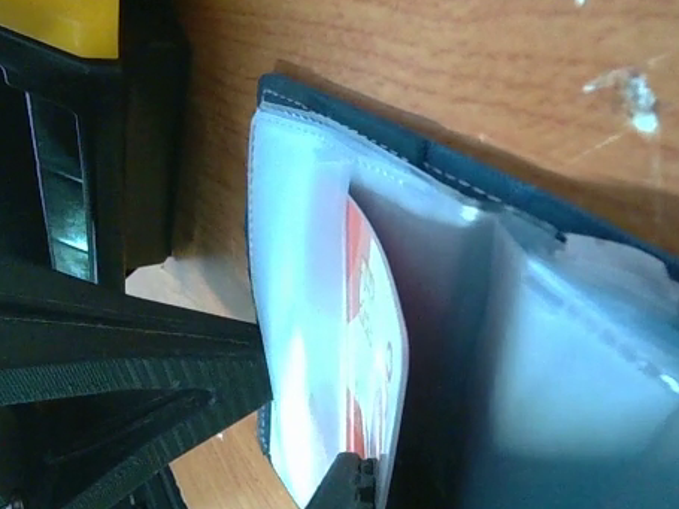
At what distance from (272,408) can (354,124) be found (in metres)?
0.08

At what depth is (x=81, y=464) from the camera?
13.8 cm

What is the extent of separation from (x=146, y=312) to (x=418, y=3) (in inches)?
3.54

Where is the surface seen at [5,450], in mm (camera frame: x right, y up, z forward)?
(-71, -42, 127)

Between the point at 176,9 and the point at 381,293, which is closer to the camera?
the point at 381,293

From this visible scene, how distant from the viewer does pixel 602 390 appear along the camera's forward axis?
0.191ft

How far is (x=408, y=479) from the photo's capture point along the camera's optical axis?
0.08m

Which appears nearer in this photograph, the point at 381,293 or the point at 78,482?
the point at 381,293

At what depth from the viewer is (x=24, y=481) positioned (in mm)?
132

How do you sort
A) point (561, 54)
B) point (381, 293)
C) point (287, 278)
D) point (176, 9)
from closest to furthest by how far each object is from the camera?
point (561, 54)
point (381, 293)
point (287, 278)
point (176, 9)

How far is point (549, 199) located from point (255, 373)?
90mm

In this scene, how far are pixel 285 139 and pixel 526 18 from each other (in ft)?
0.19

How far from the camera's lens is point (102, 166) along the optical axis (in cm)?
16.6

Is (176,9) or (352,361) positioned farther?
(176,9)

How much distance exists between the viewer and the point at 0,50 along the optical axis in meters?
0.14

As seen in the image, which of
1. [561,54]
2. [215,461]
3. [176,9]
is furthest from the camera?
[215,461]

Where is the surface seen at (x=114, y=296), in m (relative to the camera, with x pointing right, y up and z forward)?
(-0.051, -0.010, 0.136)

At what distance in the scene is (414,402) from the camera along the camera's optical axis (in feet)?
0.30

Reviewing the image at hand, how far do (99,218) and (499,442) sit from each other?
0.476 feet

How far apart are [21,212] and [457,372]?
0.22 meters

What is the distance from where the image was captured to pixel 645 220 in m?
0.06

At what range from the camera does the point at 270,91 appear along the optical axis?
12.8cm

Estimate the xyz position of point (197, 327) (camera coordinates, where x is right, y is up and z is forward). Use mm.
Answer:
(-32, -17, 136)
